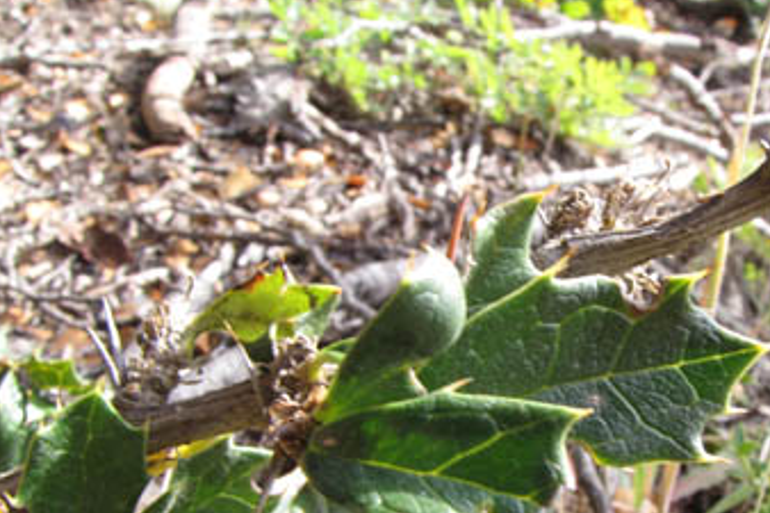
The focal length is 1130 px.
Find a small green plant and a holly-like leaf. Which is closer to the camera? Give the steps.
Small green plant: pixel (454, 58), depth ~ 50.5 cm
Holly-like leaf: pixel (593, 347), depth ~ 16.6 cm
Comparison: 16.6 < 50.5
Closer to the camera: holly-like leaf
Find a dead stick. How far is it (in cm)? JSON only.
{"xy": [718, 208], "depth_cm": 16.3}
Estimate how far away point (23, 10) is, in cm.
48.8
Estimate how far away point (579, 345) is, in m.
0.17
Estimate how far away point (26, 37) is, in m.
0.47
